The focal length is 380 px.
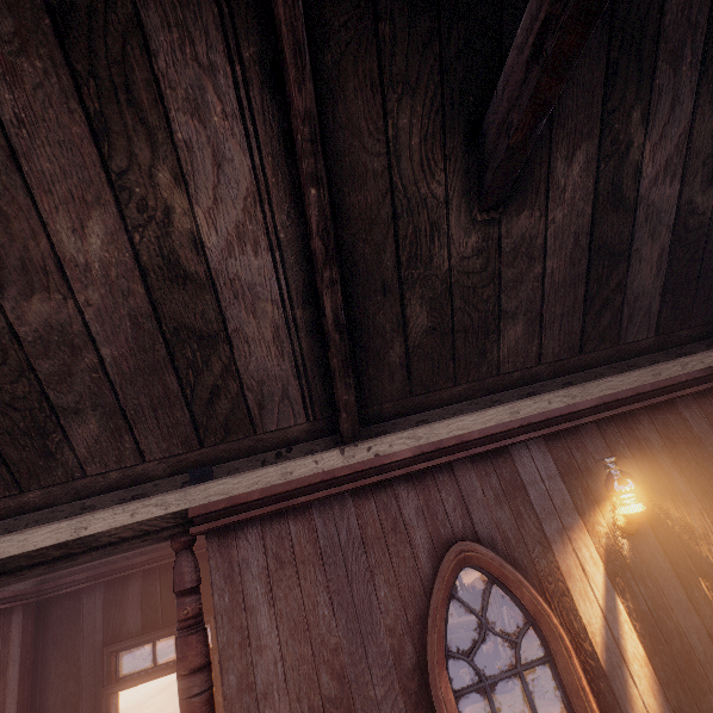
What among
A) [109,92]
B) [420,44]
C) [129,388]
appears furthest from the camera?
[129,388]

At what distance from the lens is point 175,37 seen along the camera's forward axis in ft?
8.11

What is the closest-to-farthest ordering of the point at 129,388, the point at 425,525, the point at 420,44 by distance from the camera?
the point at 420,44
the point at 129,388
the point at 425,525

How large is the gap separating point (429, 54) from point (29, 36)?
2.61 m

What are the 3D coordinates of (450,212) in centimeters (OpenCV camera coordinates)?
(81, -124, 330)

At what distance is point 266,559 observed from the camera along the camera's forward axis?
10.5ft

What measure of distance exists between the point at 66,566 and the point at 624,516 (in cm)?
497

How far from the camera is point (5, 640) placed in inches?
216

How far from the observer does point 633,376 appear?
4092 millimetres

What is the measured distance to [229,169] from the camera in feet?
9.16

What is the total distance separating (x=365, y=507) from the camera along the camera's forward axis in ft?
11.3

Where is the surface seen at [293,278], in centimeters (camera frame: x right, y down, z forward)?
(-52, -65, 317)

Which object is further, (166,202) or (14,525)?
(14,525)

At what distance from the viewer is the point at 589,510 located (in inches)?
140

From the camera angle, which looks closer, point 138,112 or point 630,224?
point 138,112

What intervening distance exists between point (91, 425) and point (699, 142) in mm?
6076

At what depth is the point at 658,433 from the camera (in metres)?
3.93

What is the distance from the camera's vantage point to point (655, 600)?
10.8 feet

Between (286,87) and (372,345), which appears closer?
(286,87)

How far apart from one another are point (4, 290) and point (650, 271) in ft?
18.9

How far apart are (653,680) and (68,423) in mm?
5152

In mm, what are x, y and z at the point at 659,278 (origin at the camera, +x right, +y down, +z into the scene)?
(3231, -829, 4086)

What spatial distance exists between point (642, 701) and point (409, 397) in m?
2.96
